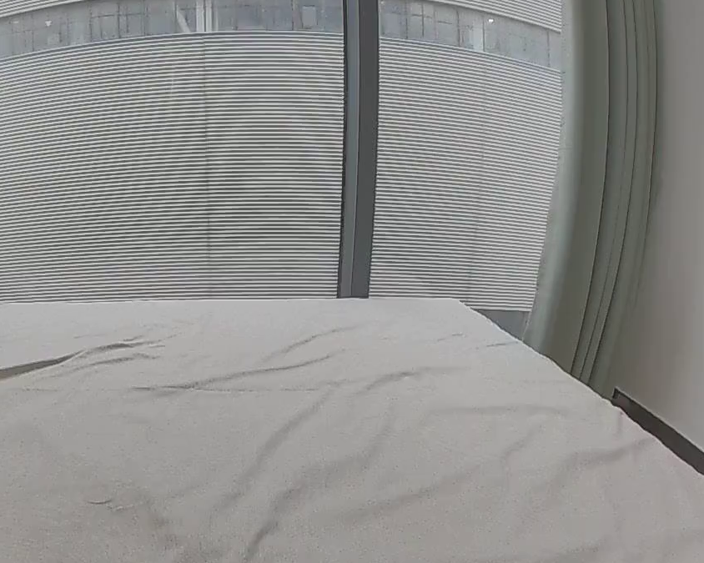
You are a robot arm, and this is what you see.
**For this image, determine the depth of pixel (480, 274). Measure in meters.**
1.65 metres

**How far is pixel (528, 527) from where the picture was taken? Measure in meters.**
0.46 metres

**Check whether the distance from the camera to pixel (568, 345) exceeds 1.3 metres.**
yes

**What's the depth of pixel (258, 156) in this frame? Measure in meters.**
1.48 metres

